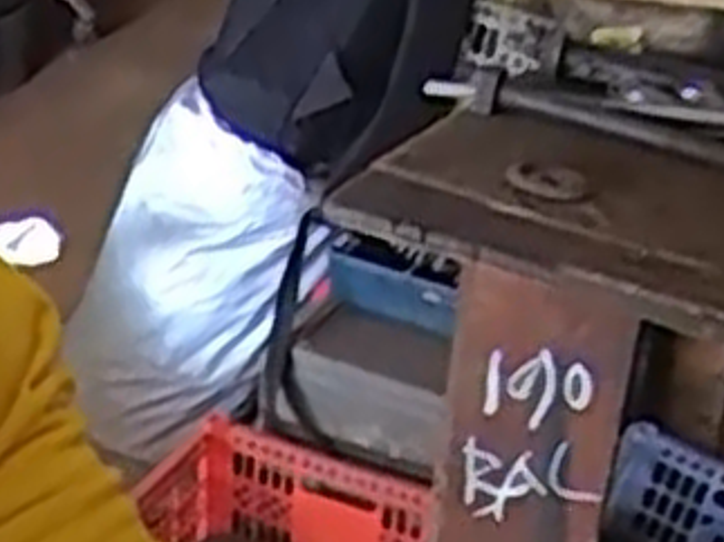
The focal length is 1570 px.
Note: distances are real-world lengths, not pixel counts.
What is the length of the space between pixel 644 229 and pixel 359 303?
25.78 inches

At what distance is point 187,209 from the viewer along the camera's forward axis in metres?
1.663

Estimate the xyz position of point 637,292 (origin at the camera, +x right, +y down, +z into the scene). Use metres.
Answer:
(0.164, 0.012, 0.951)

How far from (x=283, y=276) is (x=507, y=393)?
23.30 inches

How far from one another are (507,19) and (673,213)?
0.598m

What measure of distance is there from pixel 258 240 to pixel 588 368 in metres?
0.663

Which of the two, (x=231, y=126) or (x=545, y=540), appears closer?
(x=545, y=540)

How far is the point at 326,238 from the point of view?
5.383 ft

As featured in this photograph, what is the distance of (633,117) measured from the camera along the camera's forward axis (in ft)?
3.952

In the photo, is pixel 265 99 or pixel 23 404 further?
pixel 265 99

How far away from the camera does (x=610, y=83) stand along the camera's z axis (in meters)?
1.259

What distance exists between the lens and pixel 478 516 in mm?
1117

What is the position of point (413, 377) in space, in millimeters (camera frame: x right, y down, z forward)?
(51, 106, 1593)

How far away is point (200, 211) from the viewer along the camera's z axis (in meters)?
1.653

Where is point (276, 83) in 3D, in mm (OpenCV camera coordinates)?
(-87, -191, 1597)

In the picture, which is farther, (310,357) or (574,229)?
(310,357)

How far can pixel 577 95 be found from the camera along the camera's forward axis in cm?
125.1

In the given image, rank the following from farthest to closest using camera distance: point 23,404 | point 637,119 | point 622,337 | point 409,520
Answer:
point 409,520 → point 637,119 → point 622,337 → point 23,404

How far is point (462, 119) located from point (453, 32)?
372 mm

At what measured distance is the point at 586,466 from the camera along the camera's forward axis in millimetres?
1064

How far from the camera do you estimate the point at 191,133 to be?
5.432ft

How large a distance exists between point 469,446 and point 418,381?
1.628ft

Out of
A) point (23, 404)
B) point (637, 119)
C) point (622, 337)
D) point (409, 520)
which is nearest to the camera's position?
point (23, 404)
